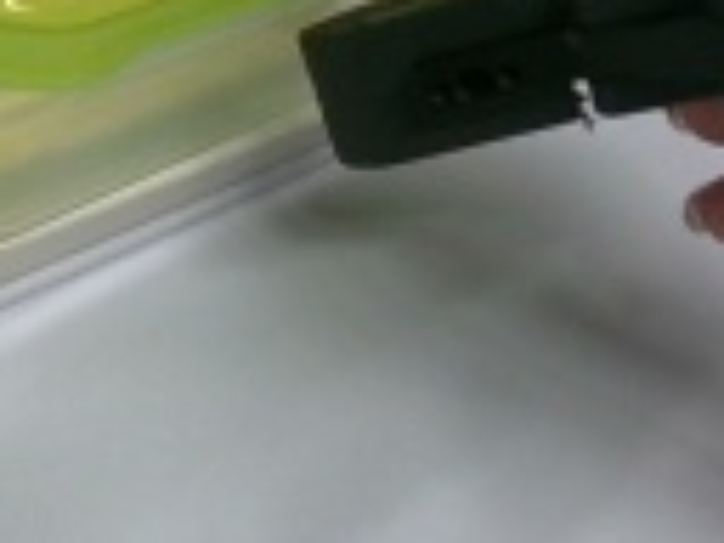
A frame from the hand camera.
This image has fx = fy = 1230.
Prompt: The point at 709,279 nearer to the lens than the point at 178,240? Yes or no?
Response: No

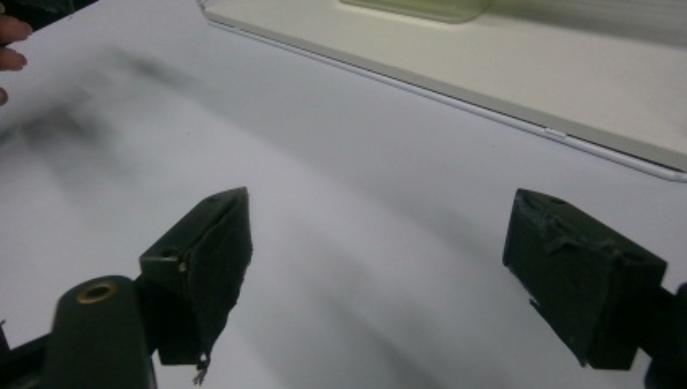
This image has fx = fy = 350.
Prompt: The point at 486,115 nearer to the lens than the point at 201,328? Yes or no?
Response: No

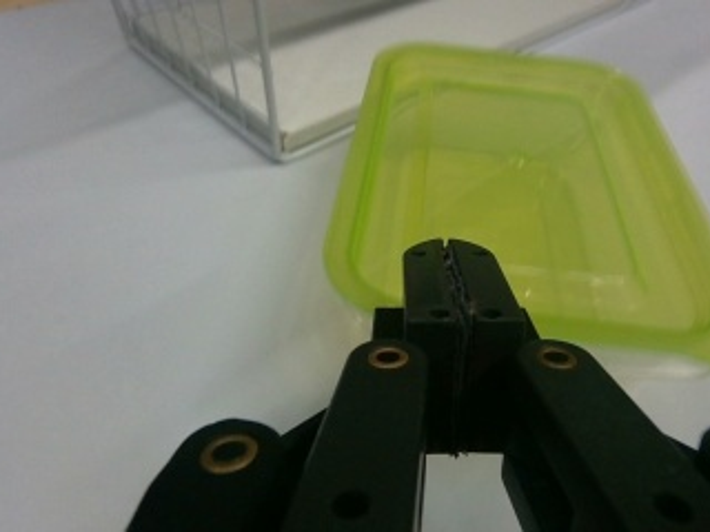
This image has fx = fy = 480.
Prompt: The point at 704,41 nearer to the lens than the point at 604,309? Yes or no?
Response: No

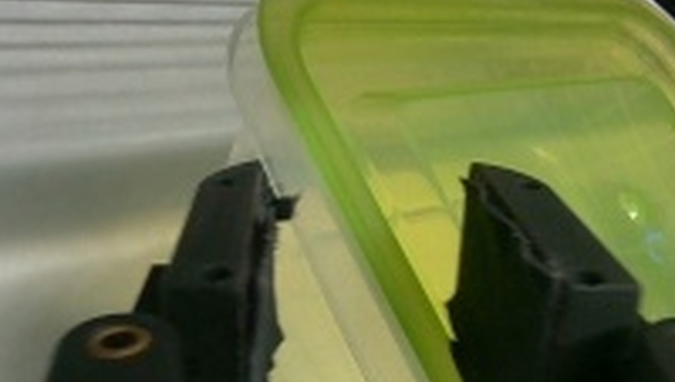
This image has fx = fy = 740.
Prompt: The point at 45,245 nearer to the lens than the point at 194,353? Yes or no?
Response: No

